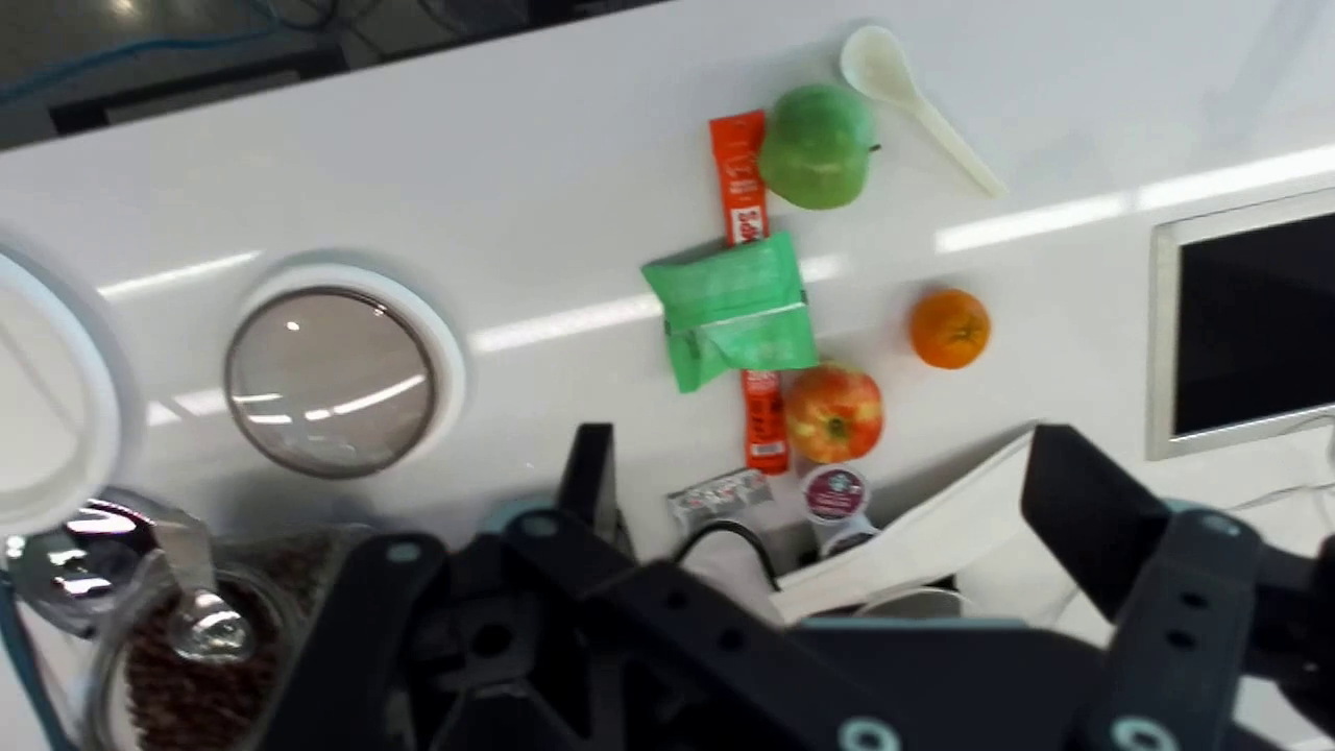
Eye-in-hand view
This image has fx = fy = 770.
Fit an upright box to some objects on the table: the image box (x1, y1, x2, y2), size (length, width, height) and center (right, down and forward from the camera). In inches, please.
- green apple: [758, 84, 875, 210], [2.6, 2.3, 2.5], [3.3, -5.4, 17.9] in
- red apple: [785, 361, 882, 463], [2.5, 2.3, 2.2], [4.3, 0.7, 20.6] in
- orange fruit: [909, 289, 991, 369], [2.0, 1.7, 1.5], [7.4, -1.3, 20.4] in

